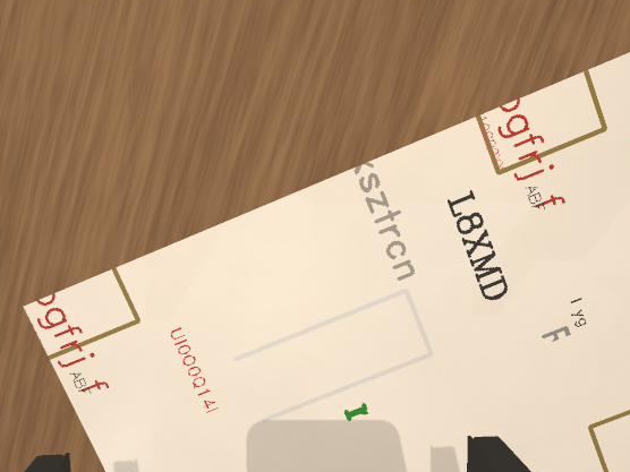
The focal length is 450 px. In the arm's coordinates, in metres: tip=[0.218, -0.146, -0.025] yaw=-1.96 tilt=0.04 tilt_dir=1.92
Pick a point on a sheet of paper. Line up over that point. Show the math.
Sheet of paper: pixel (456, 306)
Going straight down, the gripper lands at: (271, 384)
Error right in the picture ≈ 0.063 m
Error up in the picture ≈ 0.026 m
Picture right, in the arm's axes = (cos(yaw), sin(yaw)) = (cos(-1.96), sin(-1.96)) = (-0.379, -0.925)
Picture up, in the arm's axes = (-sin(yaw), cos(yaw)) = (0.925, -0.379)
Move = error right · picture right + error up · picture up = 0.063 · (-0.379, -0.925) + 0.026 · (0.925, -0.379) = (0.000, -0.068) m
Goal = tip + move = (0.218, -0.146) + (0.000, -0.068) = (0.218, -0.214) m
Distance to move = √(0.000² + (-0.068)²) = 0.068 m
Already lined up (within 0.02 m)? 0.068 ≥ 0.02, so no
